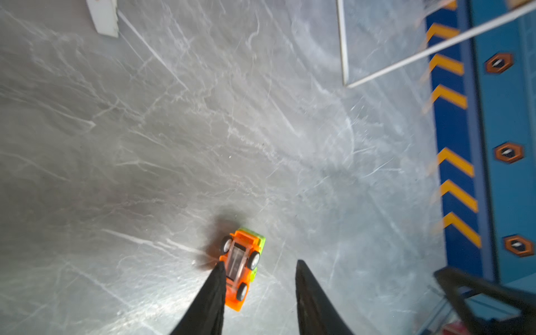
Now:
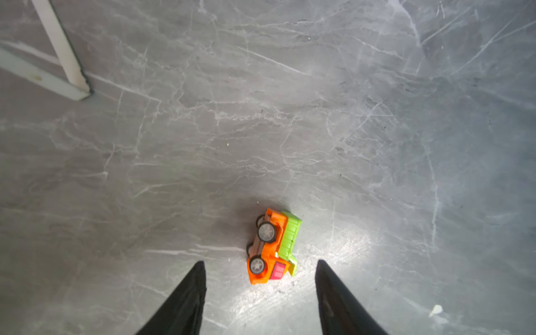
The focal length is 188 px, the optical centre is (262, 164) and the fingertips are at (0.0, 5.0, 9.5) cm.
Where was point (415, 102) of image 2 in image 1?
[343, 185]
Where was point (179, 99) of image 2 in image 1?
[205, 98]
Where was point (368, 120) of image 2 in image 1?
[319, 185]
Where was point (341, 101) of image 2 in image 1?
[310, 164]
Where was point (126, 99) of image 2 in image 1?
[154, 66]
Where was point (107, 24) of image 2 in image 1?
out of view
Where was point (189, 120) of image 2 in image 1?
[206, 120]
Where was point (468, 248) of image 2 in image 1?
[344, 289]
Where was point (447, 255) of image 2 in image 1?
[334, 292]
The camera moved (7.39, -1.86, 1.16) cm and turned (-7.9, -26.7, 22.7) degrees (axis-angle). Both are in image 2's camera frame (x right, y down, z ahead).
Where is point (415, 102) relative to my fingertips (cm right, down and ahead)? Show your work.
Same point in image 1: (343, 185)
Lens distortion: small
With the camera's turn undone = (343, 185) rotated by (7.9, 26.7, -22.7) degrees = (482, 93)
Parallax in x = 482 - 415 = 67 px
Pixels from centre = 482 - 262 = 220 px
Depth = (focal length * move right - pixels from centre * move ahead) / parallax = (188 * 7.39 - 220 * 1.16) / 67 = (1389.32 - 255.2) / 67 = 1134.12 / 67 = 16.9 cm
Right of the camera ≈ 13.8 cm
Down from the camera ≈ -5.3 cm
Offset = (right, down, depth) - fingertips = (13.8, -5.3, 16.9) - (0.0, 5.0, 9.5) = (13.8, -10.3, 7.4) cm
Is that point where the fingertips would close? no
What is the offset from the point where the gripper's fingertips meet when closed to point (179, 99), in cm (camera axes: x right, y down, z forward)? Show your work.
Same point in image 1: (205, 98)
Lens distortion: small
With the camera's turn undone = (205, 98) rotated by (7.9, 26.7, -22.7) degrees = (266, 83)
Parallax in x = 266 - 179 = 87 px
Pixels from centre = 266 - 262 = 4 px
Depth = (focal length * move right - pixels from centre * move ahead) / parallax = (188 * 7.39 - 4 * 1.16) / 87 = (1389.32 - 4.64) / 87 = 1384.68 / 87 = 15.9 cm
Right of the camera ≈ -7.0 cm
Down from the camera ≈ -5.2 cm
Offset = (right, down, depth) - fingertips = (-7.0, -5.2, 15.9) - (0.0, 5.0, 9.5) = (-7.0, -10.2, 6.4) cm
Is that point where the fingertips would close? no
